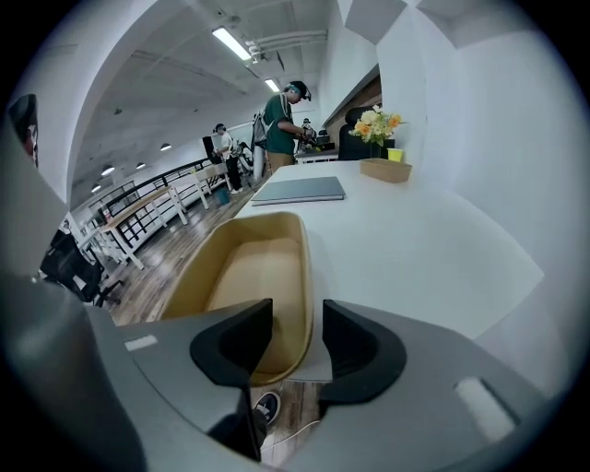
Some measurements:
The straight-line distance between the grey notebook seen at 300,191 and the surface at 359,193 is 14.4 cm.
Measured from the camera, the grey notebook seen at 300,191 is 33.6 cm away.
The Euclidean distance from the surface at 386,136 to the surface at 312,119 measures 508.9 cm.
Seen from the camera, of the surface at 281,188 and the surface at 386,136 the further one is the surface at 386,136.
distance from the surface at 324,135 to the surface at 388,141 is roughly 448.8 cm
The depth of the surface at 324,135 is 396.3 cm.
Weighing the surface at 359,193 against the surface at 312,119 for camera distance, the nearer is the surface at 359,193.
